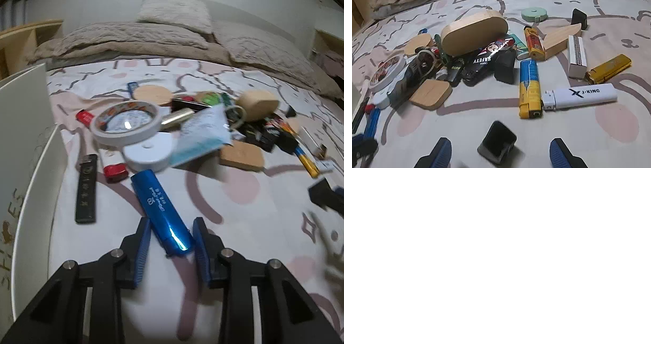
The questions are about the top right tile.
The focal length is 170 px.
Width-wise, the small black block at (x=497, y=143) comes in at 2.2 centimetres.
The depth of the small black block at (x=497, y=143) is 12.1 centimetres.
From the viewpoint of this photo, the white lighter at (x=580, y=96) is 14.4 centimetres away.
